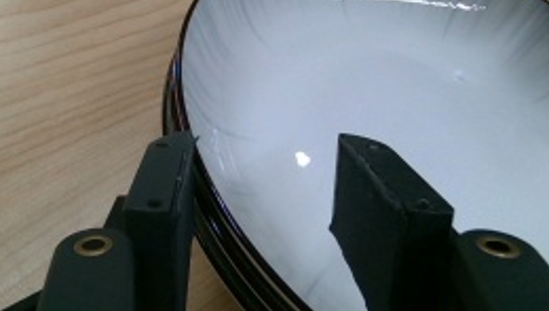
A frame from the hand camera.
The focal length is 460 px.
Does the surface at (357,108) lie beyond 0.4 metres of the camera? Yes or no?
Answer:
No
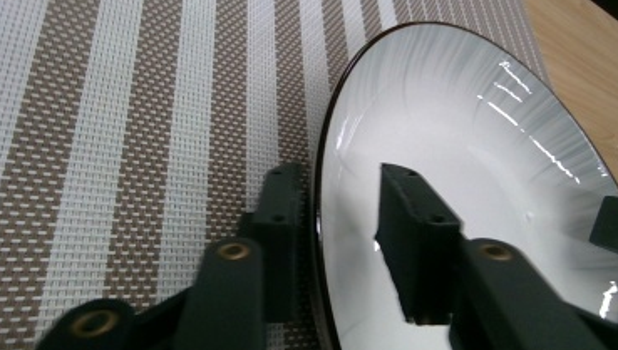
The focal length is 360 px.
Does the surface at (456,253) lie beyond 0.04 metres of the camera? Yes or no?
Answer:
Yes
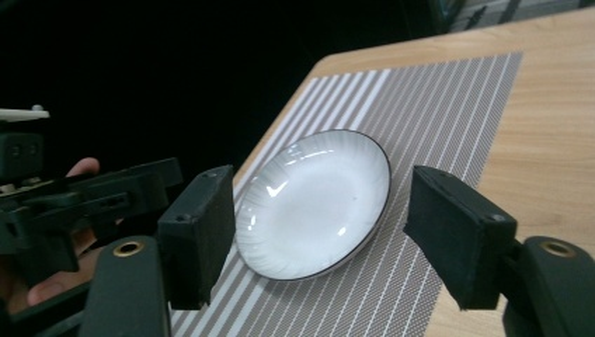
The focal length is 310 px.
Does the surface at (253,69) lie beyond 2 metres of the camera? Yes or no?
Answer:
No
